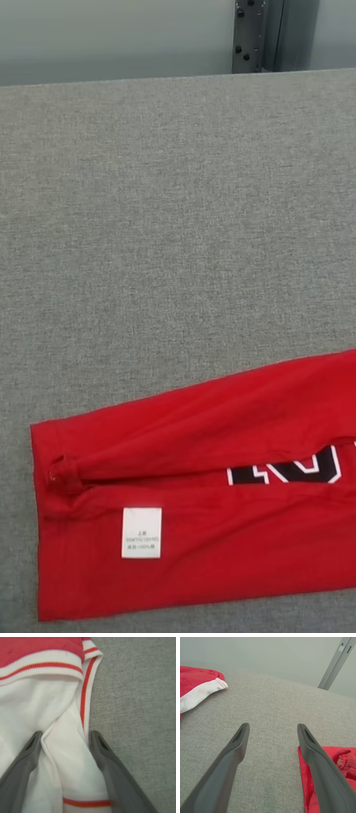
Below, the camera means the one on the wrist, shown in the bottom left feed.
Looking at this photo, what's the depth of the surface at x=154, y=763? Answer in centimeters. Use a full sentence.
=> From where the picture was taken, the surface at x=154, y=763 is about 10.4 cm away.
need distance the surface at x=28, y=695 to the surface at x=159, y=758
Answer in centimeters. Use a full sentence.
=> The surface at x=28, y=695 and the surface at x=159, y=758 sit about 10.9 cm from each other.
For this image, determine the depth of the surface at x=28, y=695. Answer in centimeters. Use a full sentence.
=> In camera coordinates, the surface at x=28, y=695 has a depth of 7.8 cm.
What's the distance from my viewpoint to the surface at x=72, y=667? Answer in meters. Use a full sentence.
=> Looking through the camera, the surface at x=72, y=667 is about 0.080 m away.
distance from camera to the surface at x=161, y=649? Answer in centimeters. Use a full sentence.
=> The surface at x=161, y=649 sits 11.9 cm from the camera.
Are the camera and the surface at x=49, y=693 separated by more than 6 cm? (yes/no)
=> yes
